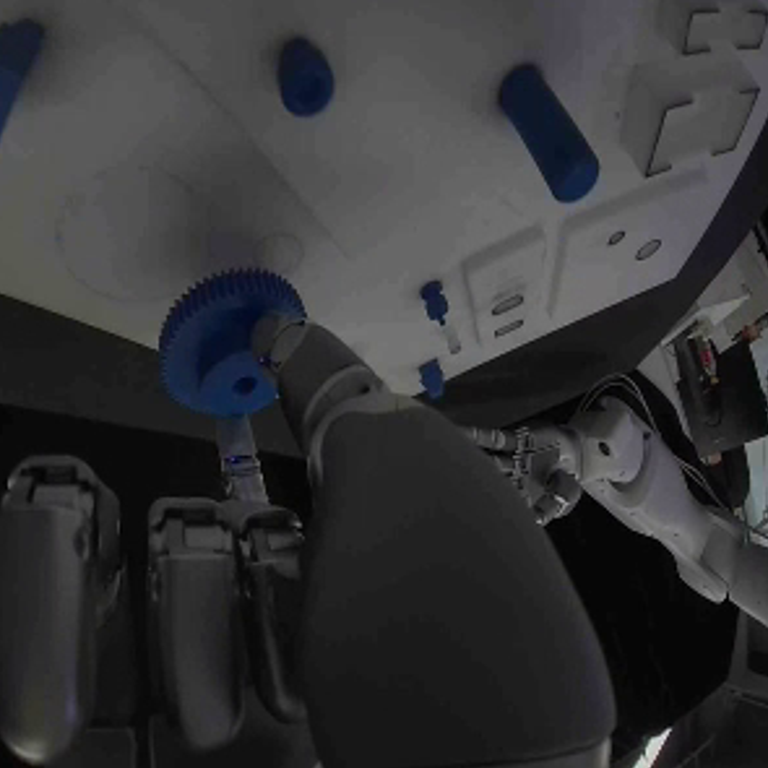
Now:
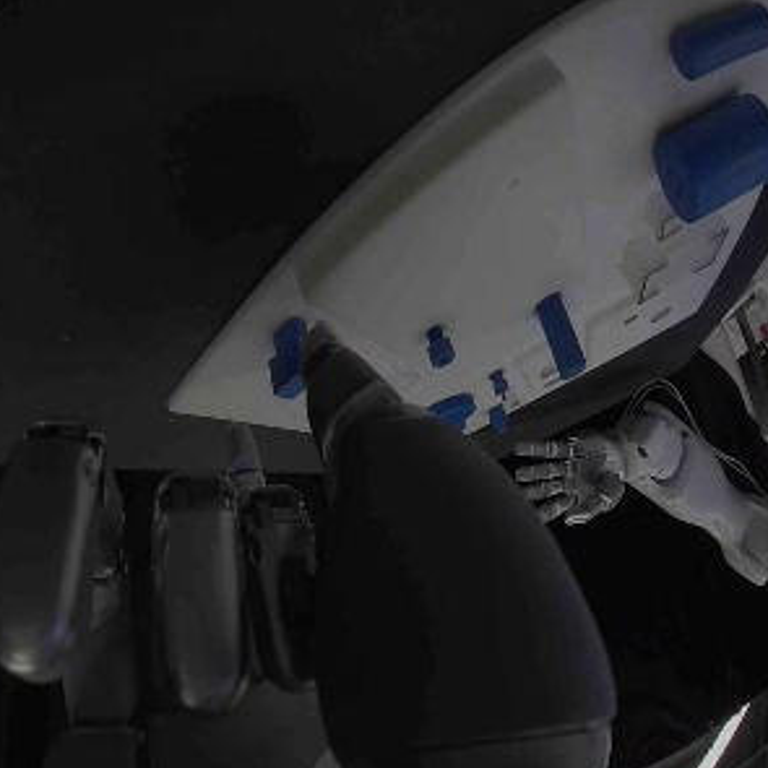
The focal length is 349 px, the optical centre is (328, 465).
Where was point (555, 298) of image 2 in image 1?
[534, 77]
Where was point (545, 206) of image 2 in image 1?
out of view
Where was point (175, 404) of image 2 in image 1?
out of view
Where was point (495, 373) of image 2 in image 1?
[429, 285]
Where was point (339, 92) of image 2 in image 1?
out of view
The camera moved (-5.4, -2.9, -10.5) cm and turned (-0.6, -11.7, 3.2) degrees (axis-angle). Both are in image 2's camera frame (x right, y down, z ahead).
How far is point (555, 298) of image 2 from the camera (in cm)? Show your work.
Match in image 1: (534, 77)
Lens distortion: too large to triangulate
Depth by eye ≈ 16.3 cm
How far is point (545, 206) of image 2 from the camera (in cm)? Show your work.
Match in image 1: out of view, so can't triangulate
Depth by eye ≈ 10.7 cm
